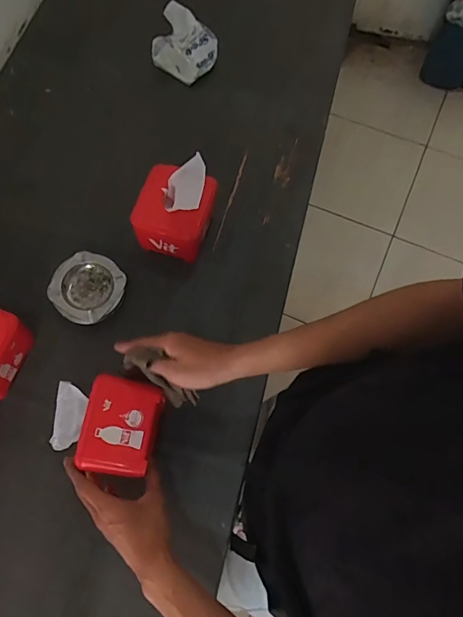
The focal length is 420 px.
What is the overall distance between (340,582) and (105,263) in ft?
1.858

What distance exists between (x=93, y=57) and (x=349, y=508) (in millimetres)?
1080

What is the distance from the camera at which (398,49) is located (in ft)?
6.570

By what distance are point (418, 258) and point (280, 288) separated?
1104 mm

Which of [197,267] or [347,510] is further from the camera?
[197,267]

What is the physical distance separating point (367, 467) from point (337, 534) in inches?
2.26

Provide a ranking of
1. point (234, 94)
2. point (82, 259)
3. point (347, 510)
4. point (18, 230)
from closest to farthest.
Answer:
point (347, 510)
point (82, 259)
point (18, 230)
point (234, 94)

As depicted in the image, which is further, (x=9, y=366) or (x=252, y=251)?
(x=252, y=251)

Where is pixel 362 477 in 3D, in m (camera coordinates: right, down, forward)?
(0.094, 0.123, 0.306)

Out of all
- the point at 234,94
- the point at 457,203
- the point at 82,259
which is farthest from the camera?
the point at 457,203

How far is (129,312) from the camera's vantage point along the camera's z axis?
2.366 ft

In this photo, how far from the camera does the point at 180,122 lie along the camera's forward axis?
98.5cm

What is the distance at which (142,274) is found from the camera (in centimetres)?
72.5

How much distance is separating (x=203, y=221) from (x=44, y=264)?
396mm

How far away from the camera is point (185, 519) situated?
23.45 inches

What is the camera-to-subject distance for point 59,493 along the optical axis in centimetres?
60.9

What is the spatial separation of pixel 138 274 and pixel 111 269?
0.156 ft

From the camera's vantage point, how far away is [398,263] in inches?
66.61

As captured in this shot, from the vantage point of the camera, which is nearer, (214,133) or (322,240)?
(214,133)

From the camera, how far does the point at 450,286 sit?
44.8 centimetres

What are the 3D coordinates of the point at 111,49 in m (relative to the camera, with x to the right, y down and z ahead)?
(-0.274, -0.584, 0.955)

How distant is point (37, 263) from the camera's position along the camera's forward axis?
2.853 feet

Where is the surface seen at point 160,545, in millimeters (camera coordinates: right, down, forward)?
(-81, 269, 454)
